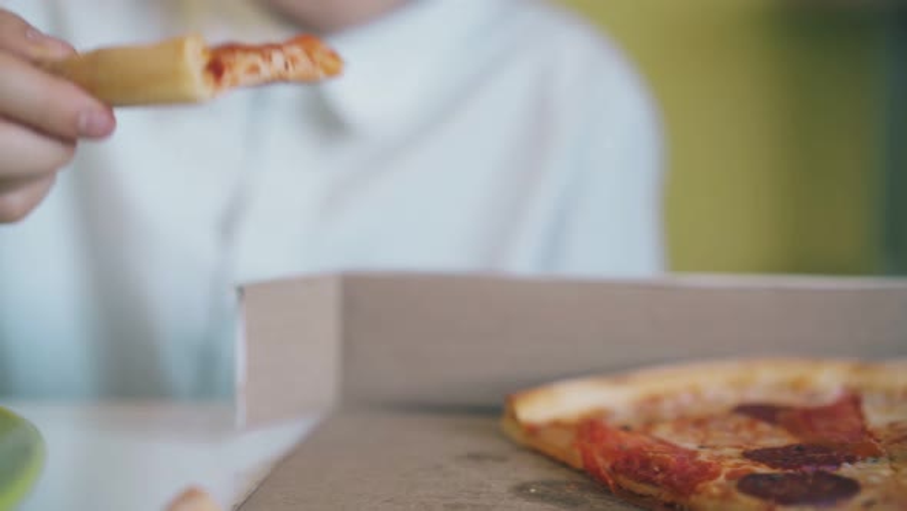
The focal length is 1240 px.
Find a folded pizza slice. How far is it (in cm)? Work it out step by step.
Pixel: (196, 70)
Opposite edges: (48, 70), (340, 60)
Size in pixels = sqrt((340 - 48)^2 + (70 - 60)^2) = 292 px
True size: about 9.7 cm
Distance = focal length * true size / size in pixels = 1240 * 9.7 / 292 = 41.2 cm
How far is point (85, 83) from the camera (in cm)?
41.4
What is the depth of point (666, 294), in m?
0.588
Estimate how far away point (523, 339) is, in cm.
59.8
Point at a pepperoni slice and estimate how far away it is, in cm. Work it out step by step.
Pixel: (823, 424)
Opposite edges: (737, 407), (880, 447)
Size in pixels = sqrt((880 - 737)^2 + (447 - 407)^2) = 148 px
True size: about 5.9 cm
Distance = focal length * true size / size in pixels = 1240 * 5.9 / 148 = 49.4 cm
